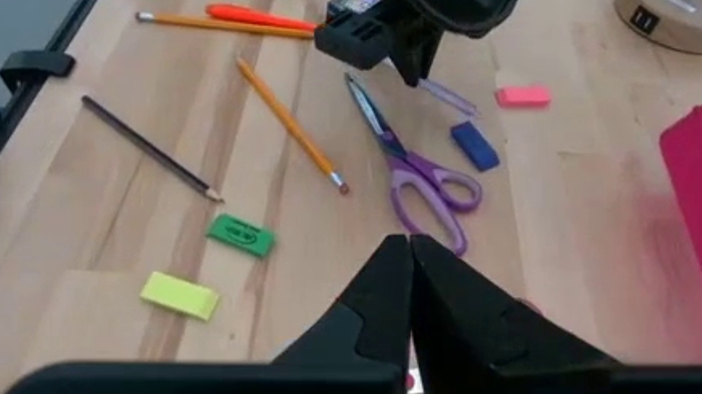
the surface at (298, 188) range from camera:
0.415 m
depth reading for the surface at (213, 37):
0.514 m
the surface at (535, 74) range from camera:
0.514 m
